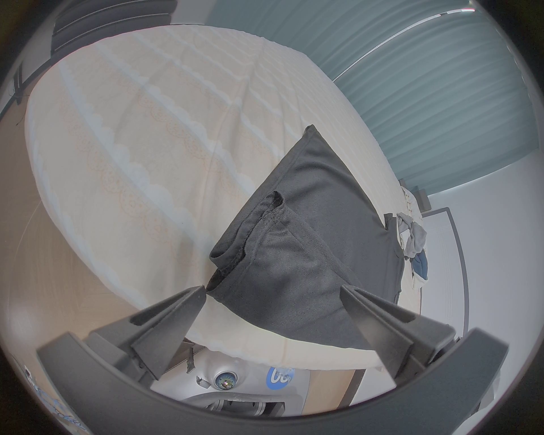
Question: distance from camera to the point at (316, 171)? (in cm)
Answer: ~22.3 cm

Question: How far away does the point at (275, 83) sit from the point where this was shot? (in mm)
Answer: ~260 mm

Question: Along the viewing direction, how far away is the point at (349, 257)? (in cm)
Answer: ~22.2 cm

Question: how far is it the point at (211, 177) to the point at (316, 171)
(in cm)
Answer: ~16.4 cm

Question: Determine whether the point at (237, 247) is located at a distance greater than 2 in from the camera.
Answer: Yes

